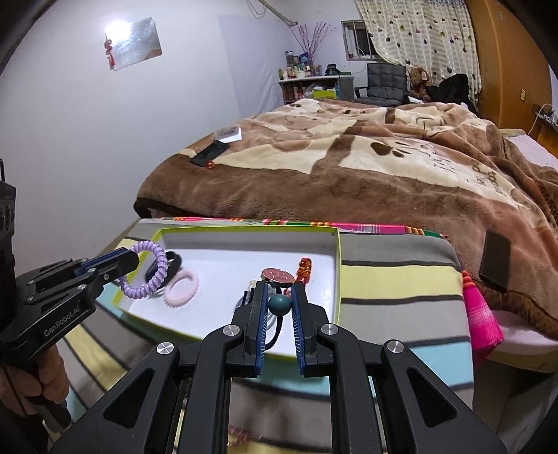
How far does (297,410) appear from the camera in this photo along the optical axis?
0.446 ft

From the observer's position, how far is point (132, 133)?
3.573 ft

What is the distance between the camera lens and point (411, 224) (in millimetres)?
345

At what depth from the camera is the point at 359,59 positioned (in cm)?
165.9

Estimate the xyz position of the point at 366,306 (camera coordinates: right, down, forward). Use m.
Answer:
(0.091, 0.074, 0.200)

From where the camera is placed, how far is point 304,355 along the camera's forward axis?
0.065 m

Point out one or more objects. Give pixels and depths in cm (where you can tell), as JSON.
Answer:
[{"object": "pink spiral ring", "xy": [181, 286]}, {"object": "black cord", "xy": [279, 324]}, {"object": "round pink charm", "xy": [278, 275], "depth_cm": 12.9}, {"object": "teal bead", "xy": [279, 305], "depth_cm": 10.7}]

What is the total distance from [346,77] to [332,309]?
7.972 ft

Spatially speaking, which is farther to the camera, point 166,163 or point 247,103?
point 247,103

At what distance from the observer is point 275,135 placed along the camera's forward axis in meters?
0.822

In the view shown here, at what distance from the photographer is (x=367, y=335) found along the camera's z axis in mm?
176

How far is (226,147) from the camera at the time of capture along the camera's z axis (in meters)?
0.799

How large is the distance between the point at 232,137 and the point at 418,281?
33.45 inches

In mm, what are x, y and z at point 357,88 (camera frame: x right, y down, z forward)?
(855, -1556, 1787)

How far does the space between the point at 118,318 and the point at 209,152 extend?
701mm

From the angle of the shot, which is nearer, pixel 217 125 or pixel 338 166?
pixel 338 166

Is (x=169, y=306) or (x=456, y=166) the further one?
(x=456, y=166)

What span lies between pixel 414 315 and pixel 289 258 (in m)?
0.162
